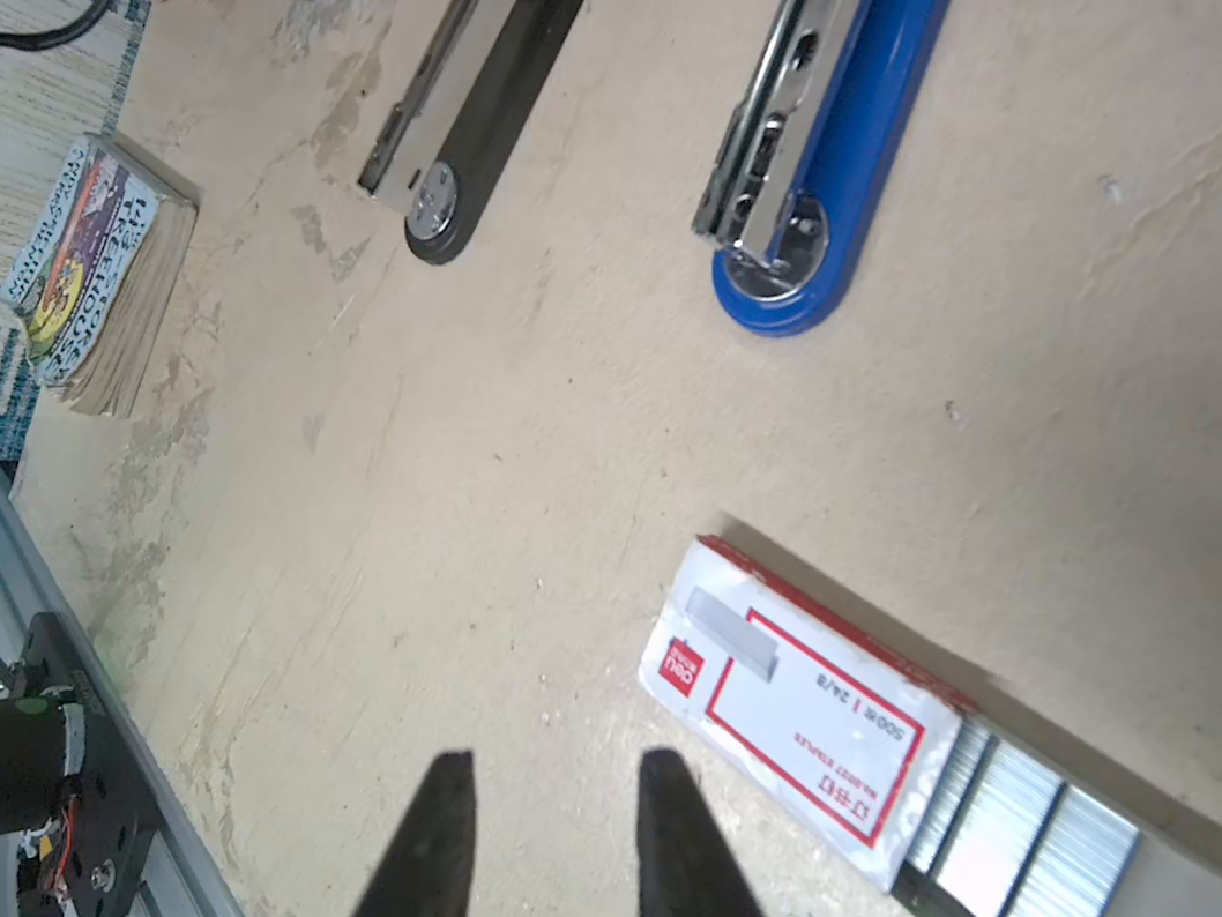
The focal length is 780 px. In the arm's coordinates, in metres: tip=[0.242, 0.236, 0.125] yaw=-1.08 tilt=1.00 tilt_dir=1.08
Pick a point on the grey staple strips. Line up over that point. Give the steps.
Grey staple strips: at (1020, 852)
Going straight down, the gripper lands at: (852, 724)
Gap right in the picture ≈ 0.028 m
Gap up in the picture ≈ -0.020 m
Picture right, in the arm's axes = (cos(yaw), sin(yaw)) = (cos(-1.08), sin(-1.08)) = (0.471, -0.882)
Picture up, in the arm's axes = (-sin(yaw), cos(yaw)) = (0.882, 0.471)
Move = gap right × picture right + gap up × picture up = 0.028 × (0.471, -0.882) + (-0.020) × (0.882, 0.471) = (-0.004, -0.034) m
Goal = tip + move = (0.242, 0.236) + (-0.004, -0.034) = (0.238, 0.202) m
Distance to move = √((-0.004)² + (-0.034)²) = 0.034 m
Lined up before moving (within 0.02 m)? 0.034 ≥ 0.02, so no
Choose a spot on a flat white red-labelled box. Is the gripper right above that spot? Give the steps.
Flat white red-labelled box: at (791, 720)
Going straight down, the gripper lands at: (852, 724)
Gap right in the picture ≈ -0.014 m
Gap up in the picture ≈ -0.001 m
Picture right, in the arm's axes = (cos(yaw), sin(yaw)) = (cos(-1.08), sin(-1.08)) = (0.471, -0.882)
Picture up, in the arm's axes = (-sin(yaw), cos(yaw)) = (0.882, 0.471)
Move = gap right × picture right + gap up × picture up = -0.014 × (0.471, -0.882) + (-0.001) × (0.882, 0.471) = (-0.007, 0.012) m
Goal = tip + move = (0.242, 0.236) + (-0.007, 0.012) = (0.235, 0.248) m
Distance to move = √((-0.007)² + 0.012²) = 0.014 m
Lined up (within 0.02 m)? 0.014 < 0.02, so yes
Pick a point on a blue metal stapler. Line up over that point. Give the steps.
Blue metal stapler: at (870, 36)
Going straight down, the gripper lands at: (852, 724)
Gap right in the picture ≈ 0.025 m
Gap up in the picture ≈ 0.149 m
Picture right, in the arm's axes = (cos(yaw), sin(yaw)) = (cos(-1.08), sin(-1.08)) = (0.471, -0.882)
Picture up, in the arm's axes = (-sin(yaw), cos(yaw)) = (0.882, 0.471)
Move = gap right × picture right + gap up × picture up = 0.025 × (0.471, -0.882) + 0.149 × (0.882, 0.471) = (0.143, 0.048) m
Goal = tip + move = (0.242, 0.236) + (0.143, 0.048) = (0.385, 0.284) m
Distance to move = √(0.143² + 0.048²) = 0.151 m
Lined up before moving (within 0.02 m)? 0.151 ≥ 0.02, so no
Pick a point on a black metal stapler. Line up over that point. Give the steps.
Black metal stapler: at (500, 73)
Going straight down, the gripper lands at: (852, 724)
Gap right in the picture ≈ -0.103 m
Gap up in the picture ≈ 0.201 m
Picture right, in the arm's axes = (cos(yaw), sin(yaw)) = (cos(-1.08), sin(-1.08)) = (0.471, -0.882)
Picture up, in the arm's axes = (-sin(yaw), cos(yaw)) = (0.882, 0.471)
Move = gap right × picture right + gap up × picture up = -0.103 × (0.471, -0.882) + 0.201 × (0.882, 0.471) = (0.129, 0.186) m
Goal = tip + move = (0.242, 0.236) + (0.129, 0.186) = (0.371, 0.422) m
Distance to move = √(0.129² + 0.186²) = 0.226 m
Lined up before moving (within 0.02 m)? 0.226 ≥ 0.02, so no
